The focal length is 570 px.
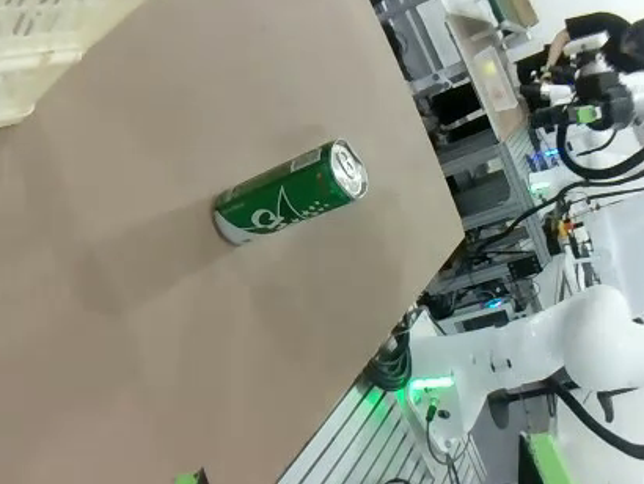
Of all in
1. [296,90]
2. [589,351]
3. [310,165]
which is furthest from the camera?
[589,351]

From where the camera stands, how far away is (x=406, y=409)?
93.2 cm

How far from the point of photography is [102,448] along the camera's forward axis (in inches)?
13.46

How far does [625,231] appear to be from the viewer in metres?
3.082

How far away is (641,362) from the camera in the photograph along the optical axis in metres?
0.734

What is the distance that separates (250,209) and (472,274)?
2372 mm

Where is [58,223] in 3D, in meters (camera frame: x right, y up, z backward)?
(-0.182, 0.015, -0.369)

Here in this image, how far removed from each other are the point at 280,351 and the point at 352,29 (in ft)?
1.953

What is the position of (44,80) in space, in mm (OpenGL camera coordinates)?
(-174, 104, -323)

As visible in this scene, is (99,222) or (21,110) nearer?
(21,110)

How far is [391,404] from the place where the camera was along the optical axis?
0.911 meters

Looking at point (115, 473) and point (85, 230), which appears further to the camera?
point (85, 230)

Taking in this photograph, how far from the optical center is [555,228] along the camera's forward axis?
7.961ft

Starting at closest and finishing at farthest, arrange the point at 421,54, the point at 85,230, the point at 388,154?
the point at 85,230 < the point at 388,154 < the point at 421,54

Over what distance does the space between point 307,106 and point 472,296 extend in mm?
2260

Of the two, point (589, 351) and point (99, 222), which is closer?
point (99, 222)

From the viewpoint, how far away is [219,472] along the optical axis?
0.416 metres

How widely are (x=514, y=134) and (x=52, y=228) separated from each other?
7.869 ft

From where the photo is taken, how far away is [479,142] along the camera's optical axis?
2.801 meters

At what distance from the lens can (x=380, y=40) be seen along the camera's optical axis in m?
0.998

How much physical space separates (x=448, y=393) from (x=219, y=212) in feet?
1.948

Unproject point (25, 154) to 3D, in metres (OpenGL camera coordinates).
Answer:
(-0.206, 0.064, -0.359)
